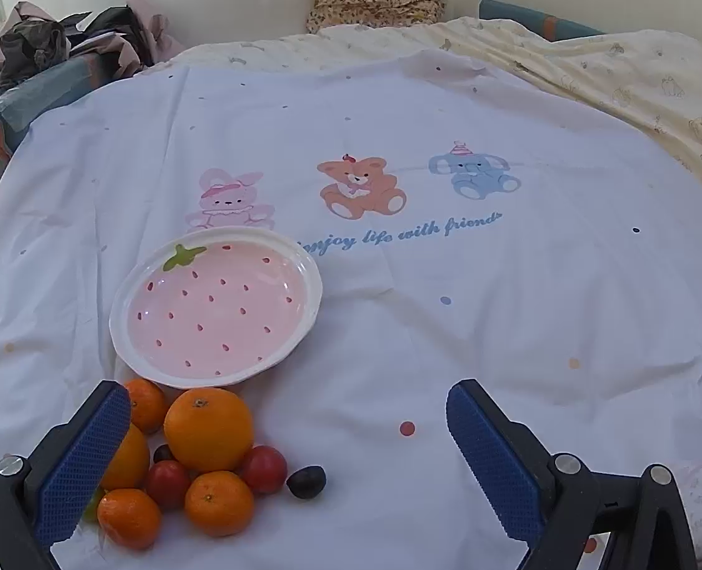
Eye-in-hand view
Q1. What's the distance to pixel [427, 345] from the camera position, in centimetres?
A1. Approximately 30.9 cm.

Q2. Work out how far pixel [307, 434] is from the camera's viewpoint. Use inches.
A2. Approximately 10.1 in.

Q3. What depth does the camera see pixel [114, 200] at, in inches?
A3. Approximately 17.5 in.

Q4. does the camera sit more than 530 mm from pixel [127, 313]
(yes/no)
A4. No.

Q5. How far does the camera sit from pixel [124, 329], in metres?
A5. Approximately 0.300 m.

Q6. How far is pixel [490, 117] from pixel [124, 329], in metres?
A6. Approximately 0.660 m.

